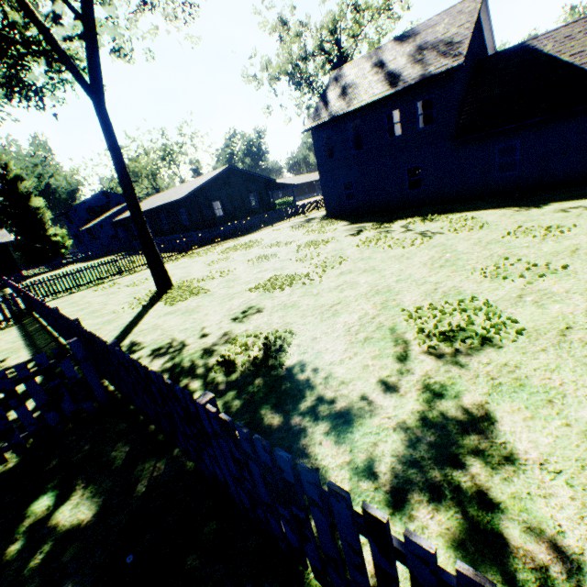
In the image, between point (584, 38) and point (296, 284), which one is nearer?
point (296, 284)

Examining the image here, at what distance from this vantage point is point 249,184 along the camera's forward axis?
110 ft

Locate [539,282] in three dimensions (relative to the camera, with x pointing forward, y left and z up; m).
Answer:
(5.70, -4.79, 0.20)

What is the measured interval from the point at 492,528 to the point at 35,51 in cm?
1629

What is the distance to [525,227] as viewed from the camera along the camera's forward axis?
9469mm

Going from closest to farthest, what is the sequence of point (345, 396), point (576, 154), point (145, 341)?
point (345, 396) → point (145, 341) → point (576, 154)

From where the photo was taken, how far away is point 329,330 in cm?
579

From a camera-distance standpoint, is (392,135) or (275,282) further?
(392,135)

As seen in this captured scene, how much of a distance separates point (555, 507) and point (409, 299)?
172 inches

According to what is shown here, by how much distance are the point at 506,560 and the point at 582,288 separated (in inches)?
203

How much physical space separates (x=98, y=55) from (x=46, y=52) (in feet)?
6.58

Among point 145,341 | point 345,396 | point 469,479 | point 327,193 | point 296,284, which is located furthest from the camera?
point 327,193

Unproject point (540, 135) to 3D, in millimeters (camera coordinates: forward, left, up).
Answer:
(14664, -12350, 7905)

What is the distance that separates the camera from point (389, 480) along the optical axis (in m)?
2.74

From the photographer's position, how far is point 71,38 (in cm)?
1302

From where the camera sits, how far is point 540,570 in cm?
195

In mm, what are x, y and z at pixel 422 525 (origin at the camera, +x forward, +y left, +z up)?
(2344, -1029, -1849)

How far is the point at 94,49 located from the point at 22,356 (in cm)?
989

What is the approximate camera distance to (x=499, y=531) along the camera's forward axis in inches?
86.4

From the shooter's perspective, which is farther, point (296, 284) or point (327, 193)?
point (327, 193)

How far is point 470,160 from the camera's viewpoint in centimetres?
1694

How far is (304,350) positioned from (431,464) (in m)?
2.79

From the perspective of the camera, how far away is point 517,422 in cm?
301
